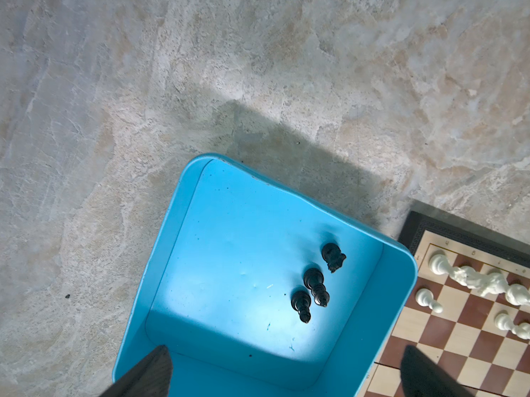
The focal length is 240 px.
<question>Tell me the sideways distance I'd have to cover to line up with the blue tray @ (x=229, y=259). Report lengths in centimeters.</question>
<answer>left by 5.0</answer>
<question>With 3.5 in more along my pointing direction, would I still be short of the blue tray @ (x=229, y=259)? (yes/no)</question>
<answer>Yes.</answer>
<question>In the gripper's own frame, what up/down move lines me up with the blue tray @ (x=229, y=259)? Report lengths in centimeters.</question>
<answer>down by 4.3</answer>
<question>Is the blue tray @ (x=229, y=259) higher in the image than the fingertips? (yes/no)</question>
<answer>Yes.</answer>
